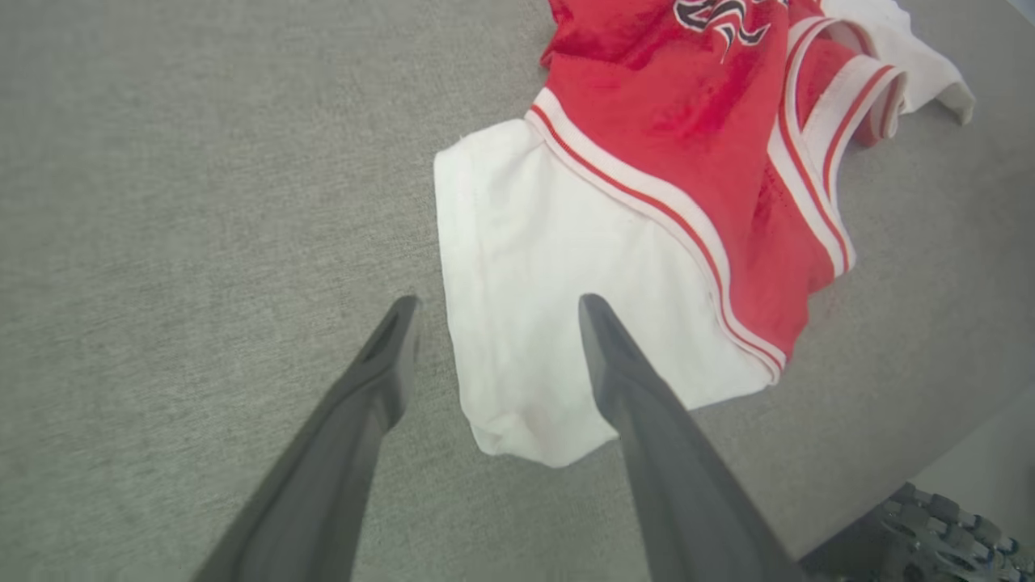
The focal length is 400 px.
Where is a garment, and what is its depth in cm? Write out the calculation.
Pixel: (644, 196)
Edges: (489, 128), (806, 309)
Size in the image = √((806 − 489)² + (309 − 128)²) = 365 px
Physical size ≈ 16.0 cm
Distance = focal length × physical size / size in the image = 400 × 16.0 / 365 = 17.5 cm
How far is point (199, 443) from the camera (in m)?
0.134
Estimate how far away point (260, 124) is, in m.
0.177
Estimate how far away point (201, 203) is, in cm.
16.0
